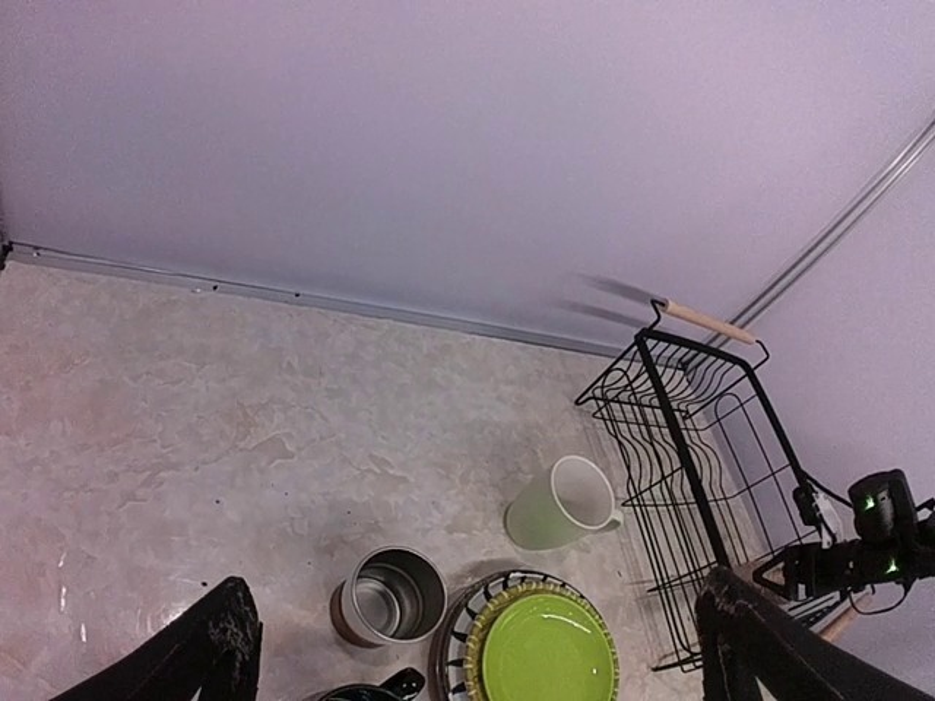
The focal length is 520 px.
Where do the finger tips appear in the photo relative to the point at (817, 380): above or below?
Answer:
below
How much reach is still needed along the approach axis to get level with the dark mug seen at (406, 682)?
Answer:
12.6 cm
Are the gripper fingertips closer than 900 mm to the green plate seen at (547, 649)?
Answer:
yes
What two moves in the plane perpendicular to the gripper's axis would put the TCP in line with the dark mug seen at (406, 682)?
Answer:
left: 4.7 cm, down: 28.1 cm
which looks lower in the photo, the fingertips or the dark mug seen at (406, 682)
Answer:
the dark mug seen at (406, 682)
